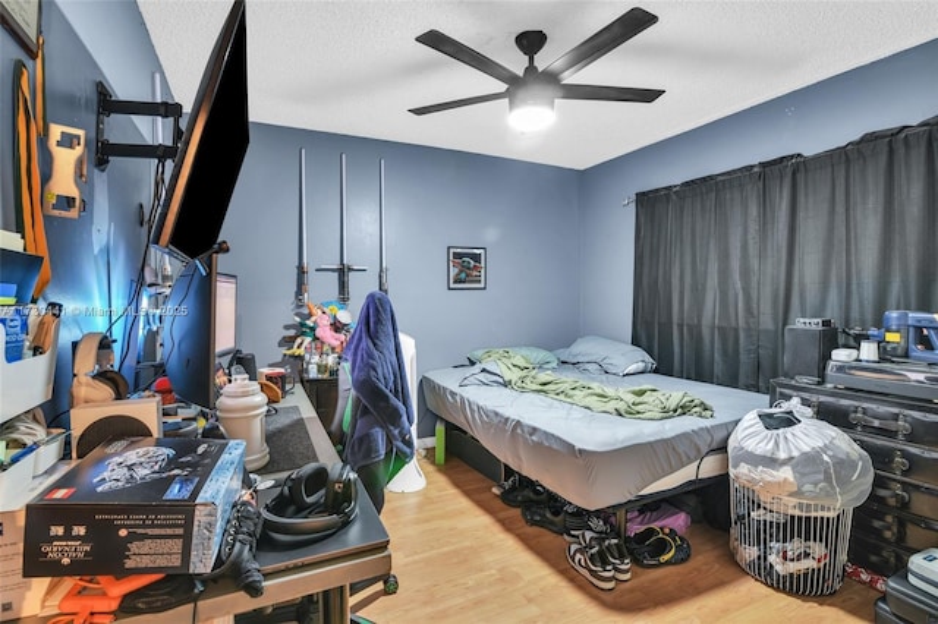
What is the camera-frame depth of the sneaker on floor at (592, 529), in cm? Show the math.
Edge pixels: (562, 533), (614, 527)
Real size across the view ≈ 27.4 cm
Size in pixels = √((614 - 562)² + (533 - 527)²) = 52 px
Focal length ≈ 450 px
Depth = focal length × real size / size in pixels = 450 × 27.4 / 52 = 237.1 cm
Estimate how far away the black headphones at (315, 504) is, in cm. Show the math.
Edge pixels: (261, 508), (357, 508)
Real size across the view ≈ 17.8 cm
Size in pixels = 357 - 261 = 96 px
Depth = focal length × real size / size in pixels = 450 × 17.8 / 96 = 83.4 cm
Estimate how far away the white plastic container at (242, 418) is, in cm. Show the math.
Edge pixels: (245, 375), (248, 471)
Real size across the view ≈ 25.0 cm
Size in pixels = √((248 - 245)² + (471 - 375)²) = 96 px
Depth = focal length × real size / size in pixels = 450 × 25.0 / 96 = 117.2 cm
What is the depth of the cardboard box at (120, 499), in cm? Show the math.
Edge pixels: (27, 503), (239, 499)
Real size across the view ≈ 28.3 cm
Size in pixels = √((239 - 27)² + (503 - 499)²) = 212 px
Depth = focal length × real size / size in pixels = 450 × 28.3 / 212 = 60.1 cm
